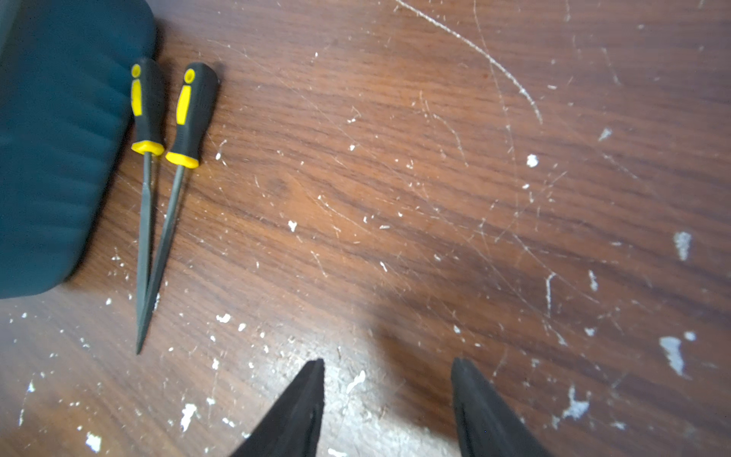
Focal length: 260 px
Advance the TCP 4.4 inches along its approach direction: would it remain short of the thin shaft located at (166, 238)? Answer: no
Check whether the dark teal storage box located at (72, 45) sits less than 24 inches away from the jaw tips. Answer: yes
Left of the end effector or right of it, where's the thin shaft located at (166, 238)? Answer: left
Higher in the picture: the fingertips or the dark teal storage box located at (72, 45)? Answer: the dark teal storage box located at (72, 45)
